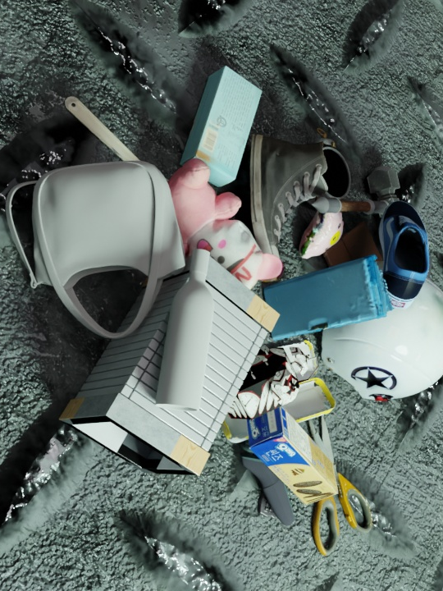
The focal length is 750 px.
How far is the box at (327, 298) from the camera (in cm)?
113.0
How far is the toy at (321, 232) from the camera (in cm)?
126.4
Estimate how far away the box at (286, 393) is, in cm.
116.2
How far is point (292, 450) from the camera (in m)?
1.073
